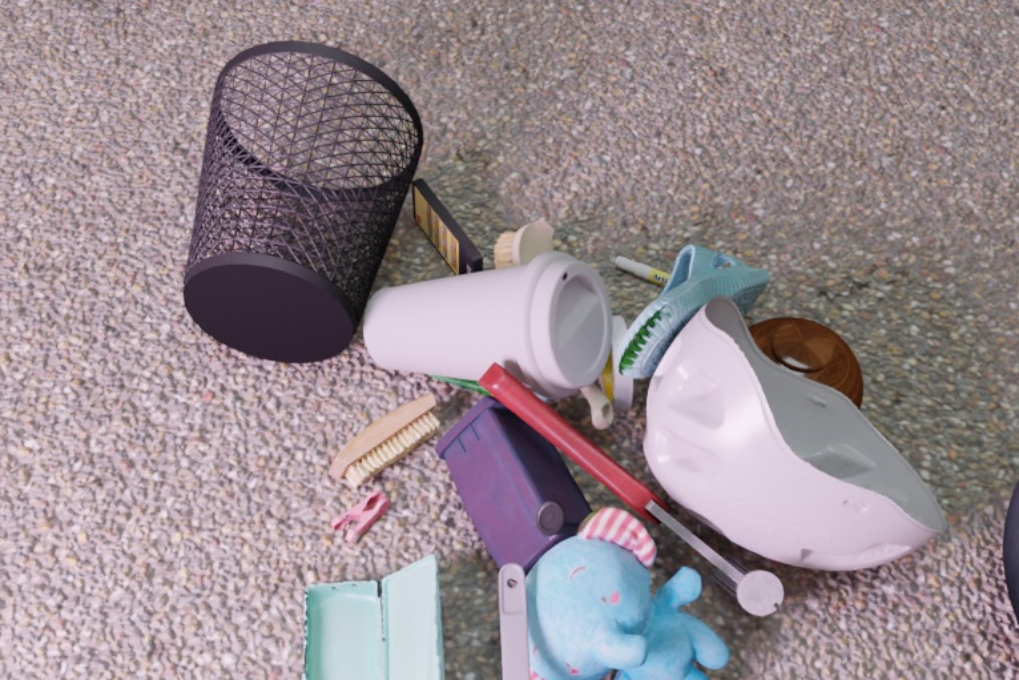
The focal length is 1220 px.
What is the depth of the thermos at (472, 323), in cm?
114.5
